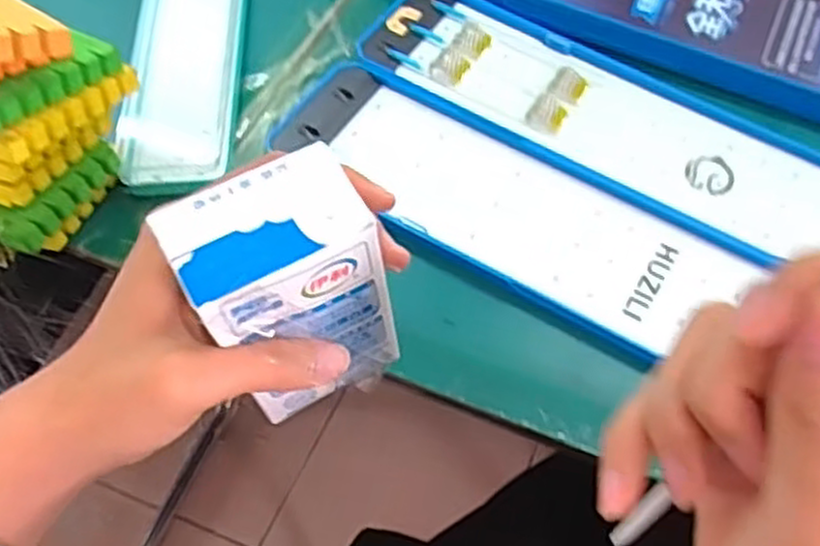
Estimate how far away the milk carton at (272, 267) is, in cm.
29.3
